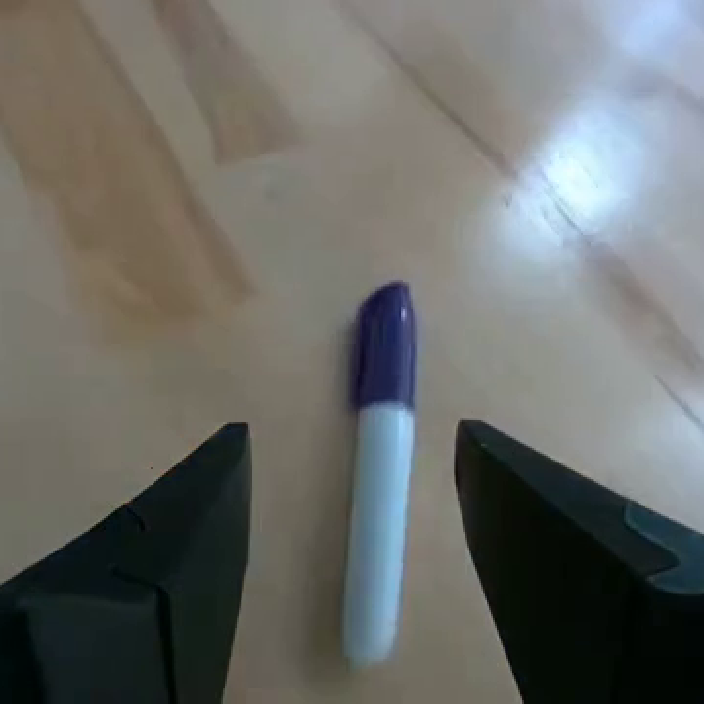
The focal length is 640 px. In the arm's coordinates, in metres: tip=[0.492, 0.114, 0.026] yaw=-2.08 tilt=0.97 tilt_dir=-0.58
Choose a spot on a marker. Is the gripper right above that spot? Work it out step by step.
Marker: at (372, 487)
Spot straight below the gripper: (337, 526)
Error right in the image ≈ 0.006 m
Error up in the image ≈ 0.007 m
Image right, in the arm's axes = (cos(yaw), sin(yaw)) = (cos(-2.08), sin(-2.08)) = (-0.487, -0.873)
Image up, in the arm's axes = (-sin(yaw), cos(yaw)) = (0.873, -0.487)
Move = error right × image right + error up × image up = 0.006 × (-0.487, -0.873) + 0.007 × (0.873, -0.487) = (0.003, -0.009) m
New position = tip + move = (0.492, 0.114) + (0.003, -0.009) = (0.495, 0.105) m
Length of the move = √(0.003² + (-0.009)²) = 0.009 m
Lined up (within 0.02 m)? 0.009 < 0.02, so yes
